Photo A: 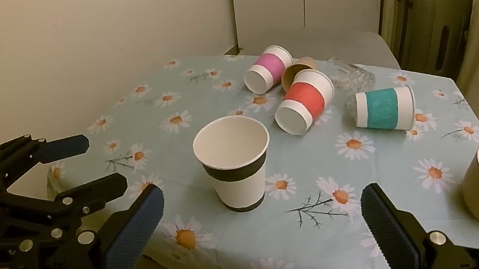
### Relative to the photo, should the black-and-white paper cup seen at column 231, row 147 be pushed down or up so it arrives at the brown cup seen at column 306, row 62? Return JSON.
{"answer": "up"}

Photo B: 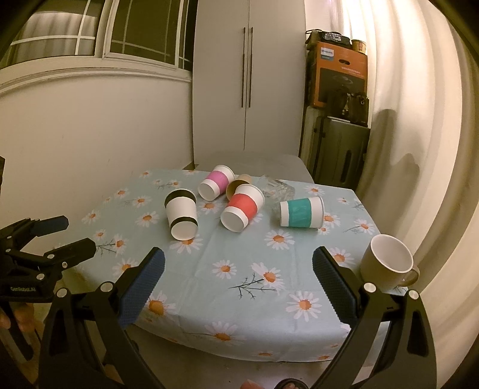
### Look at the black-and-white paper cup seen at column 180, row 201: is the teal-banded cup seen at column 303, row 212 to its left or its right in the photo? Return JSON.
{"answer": "right"}

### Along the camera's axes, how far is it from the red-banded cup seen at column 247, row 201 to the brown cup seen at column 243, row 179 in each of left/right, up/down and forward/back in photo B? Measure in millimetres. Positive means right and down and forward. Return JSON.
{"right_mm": -5, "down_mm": -55, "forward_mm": 80}

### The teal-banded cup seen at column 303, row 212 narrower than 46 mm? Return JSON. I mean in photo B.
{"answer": false}

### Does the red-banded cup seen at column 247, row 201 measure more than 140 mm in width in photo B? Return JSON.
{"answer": false}

